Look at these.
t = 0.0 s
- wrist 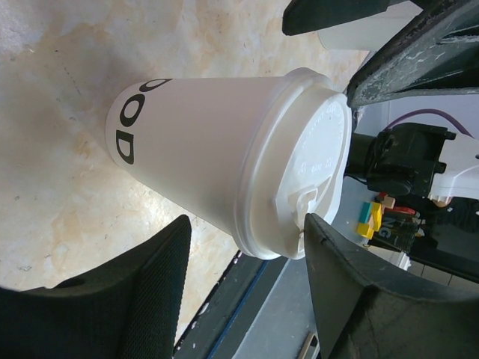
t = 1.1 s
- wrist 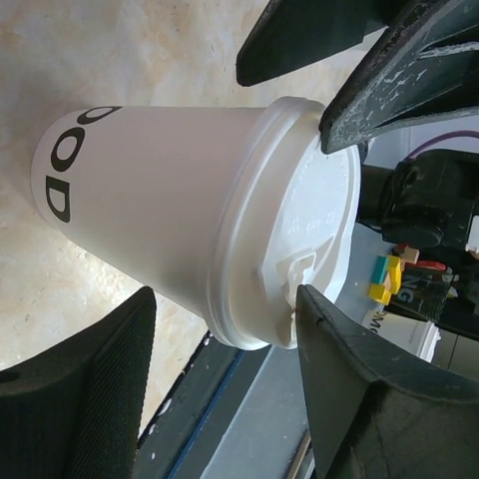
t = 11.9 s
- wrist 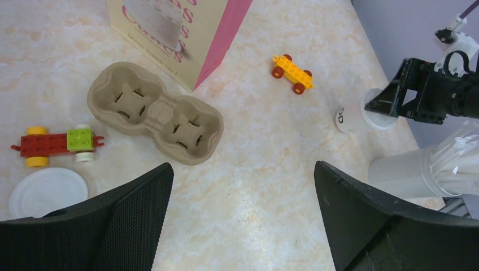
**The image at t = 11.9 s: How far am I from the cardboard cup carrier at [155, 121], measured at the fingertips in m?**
Roughly 0.285 meters.

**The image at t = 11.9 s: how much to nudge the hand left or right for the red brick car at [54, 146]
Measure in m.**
0.295 meters left, roughly.

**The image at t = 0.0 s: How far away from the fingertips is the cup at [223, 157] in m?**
Around 0.037 meters, I'd say.

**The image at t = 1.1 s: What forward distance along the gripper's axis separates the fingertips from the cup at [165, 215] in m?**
I'd say 0.010 meters.

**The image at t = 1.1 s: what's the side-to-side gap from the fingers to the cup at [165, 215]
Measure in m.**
Just about 0.018 meters left.

